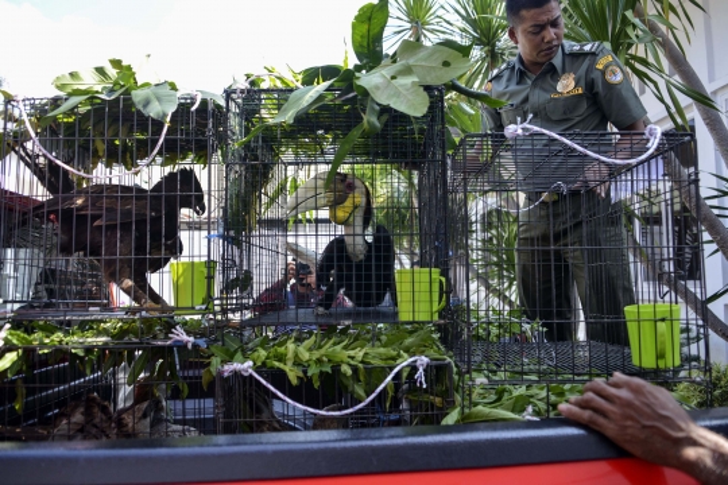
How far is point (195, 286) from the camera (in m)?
2.615
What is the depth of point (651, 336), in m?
2.127
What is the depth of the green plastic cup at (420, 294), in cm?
250.2
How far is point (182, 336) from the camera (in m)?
2.506
